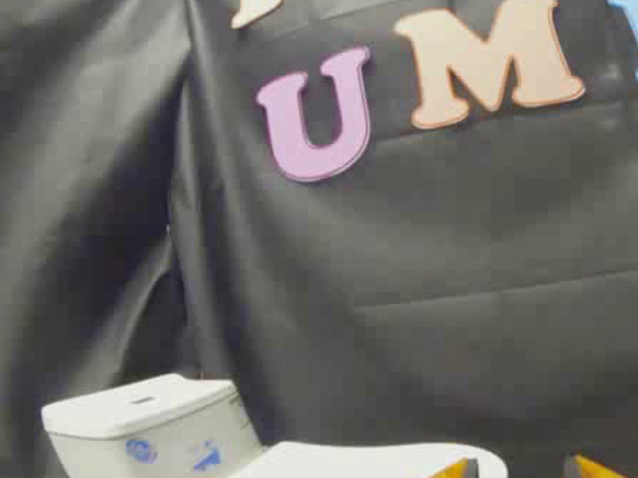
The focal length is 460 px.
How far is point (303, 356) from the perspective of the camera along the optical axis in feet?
3.11

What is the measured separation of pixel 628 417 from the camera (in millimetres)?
641

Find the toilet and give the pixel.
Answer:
[171, 475]

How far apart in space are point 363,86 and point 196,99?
49.3 cm

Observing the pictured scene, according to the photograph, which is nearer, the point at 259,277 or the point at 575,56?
the point at 575,56

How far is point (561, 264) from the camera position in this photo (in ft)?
2.35

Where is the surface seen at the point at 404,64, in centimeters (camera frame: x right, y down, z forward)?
(14.7, -41.1, 88.5)

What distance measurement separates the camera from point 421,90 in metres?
0.86

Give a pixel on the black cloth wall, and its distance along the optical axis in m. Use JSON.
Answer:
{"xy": [514, 277], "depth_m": 0.754}

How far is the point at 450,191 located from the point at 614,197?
0.30 meters

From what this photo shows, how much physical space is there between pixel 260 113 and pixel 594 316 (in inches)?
34.43

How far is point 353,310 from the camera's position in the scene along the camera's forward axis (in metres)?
0.90

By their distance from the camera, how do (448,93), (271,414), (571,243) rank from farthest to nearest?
(271,414), (448,93), (571,243)

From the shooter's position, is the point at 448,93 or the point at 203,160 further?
the point at 203,160

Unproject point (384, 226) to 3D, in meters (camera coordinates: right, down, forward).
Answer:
(0.126, -0.028, 0.875)

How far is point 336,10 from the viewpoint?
986 millimetres

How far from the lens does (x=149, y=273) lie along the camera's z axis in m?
0.99

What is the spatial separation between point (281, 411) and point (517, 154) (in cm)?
79.4

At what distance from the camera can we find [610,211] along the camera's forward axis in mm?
681
